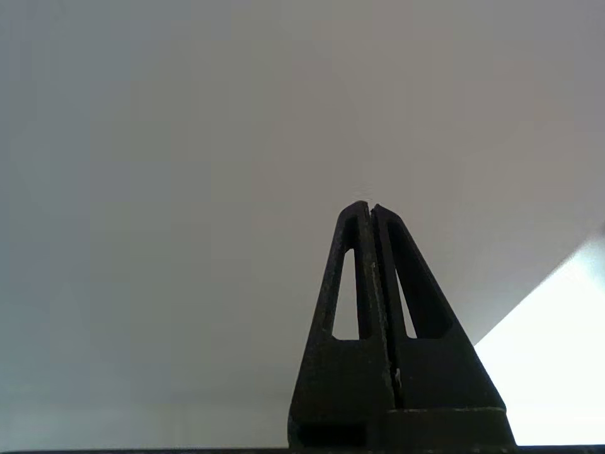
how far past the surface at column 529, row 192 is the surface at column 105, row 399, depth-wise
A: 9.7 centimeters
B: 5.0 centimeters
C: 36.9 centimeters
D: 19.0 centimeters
C
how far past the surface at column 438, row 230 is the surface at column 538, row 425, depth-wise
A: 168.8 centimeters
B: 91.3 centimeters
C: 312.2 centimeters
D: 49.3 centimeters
D
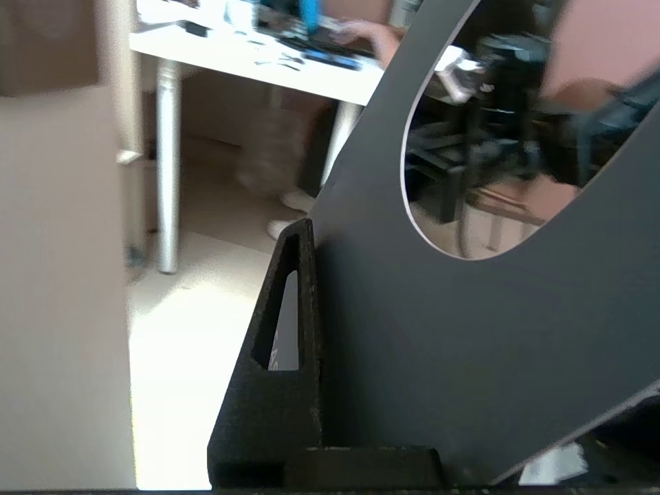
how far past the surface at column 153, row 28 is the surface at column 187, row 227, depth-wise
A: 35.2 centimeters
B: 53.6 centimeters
B
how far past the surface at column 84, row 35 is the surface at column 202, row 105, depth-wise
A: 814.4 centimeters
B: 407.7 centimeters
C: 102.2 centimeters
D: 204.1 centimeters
D
